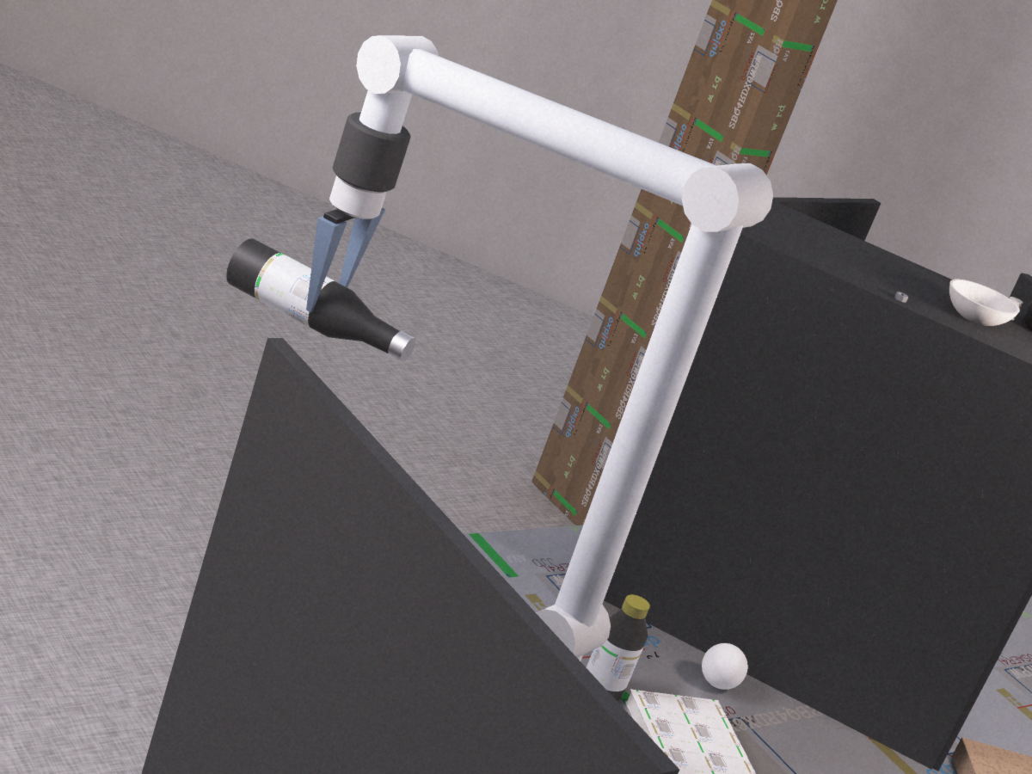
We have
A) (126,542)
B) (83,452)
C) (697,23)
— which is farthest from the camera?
(697,23)

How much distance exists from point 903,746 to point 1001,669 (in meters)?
0.357

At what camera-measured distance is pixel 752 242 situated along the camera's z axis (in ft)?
6.707

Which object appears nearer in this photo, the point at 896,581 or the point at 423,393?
the point at 896,581

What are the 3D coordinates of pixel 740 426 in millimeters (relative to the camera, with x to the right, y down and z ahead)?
(275, 48, 2115)

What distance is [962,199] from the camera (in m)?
4.805

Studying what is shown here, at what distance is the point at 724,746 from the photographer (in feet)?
6.587

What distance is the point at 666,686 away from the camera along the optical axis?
83.43 inches

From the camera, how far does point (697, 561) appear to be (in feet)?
7.179

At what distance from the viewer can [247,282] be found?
1965mm

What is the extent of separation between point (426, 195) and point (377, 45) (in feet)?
11.357

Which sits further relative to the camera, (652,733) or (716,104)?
(716,104)

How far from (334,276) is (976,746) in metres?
3.011

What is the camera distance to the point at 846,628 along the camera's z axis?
213.6 centimetres

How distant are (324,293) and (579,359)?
2.082 m

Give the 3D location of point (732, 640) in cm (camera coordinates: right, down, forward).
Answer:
(27.6, 32.3, 220.0)

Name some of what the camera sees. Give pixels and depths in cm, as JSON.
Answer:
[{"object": "bowl", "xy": [981, 304], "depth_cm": 207.0}, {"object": "ball", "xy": [724, 666], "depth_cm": 212.2}]

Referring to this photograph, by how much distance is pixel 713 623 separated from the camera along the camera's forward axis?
2.204m
